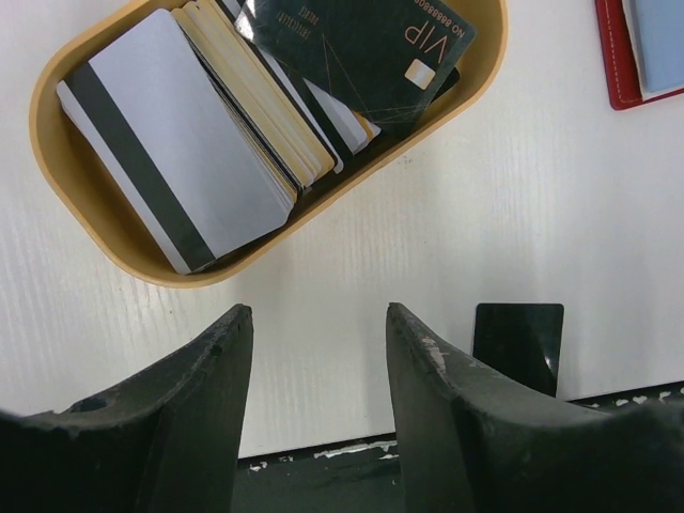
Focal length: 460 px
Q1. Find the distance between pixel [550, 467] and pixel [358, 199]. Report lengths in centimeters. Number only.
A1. 18.9

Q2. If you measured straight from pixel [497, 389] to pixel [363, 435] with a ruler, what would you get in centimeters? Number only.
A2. 18.1

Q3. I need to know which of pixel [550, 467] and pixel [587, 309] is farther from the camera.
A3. pixel [587, 309]

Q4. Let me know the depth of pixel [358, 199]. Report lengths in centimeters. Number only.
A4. 23.0

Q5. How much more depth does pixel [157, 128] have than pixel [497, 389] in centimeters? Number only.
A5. 8.5

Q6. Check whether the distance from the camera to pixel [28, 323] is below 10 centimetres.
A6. No.

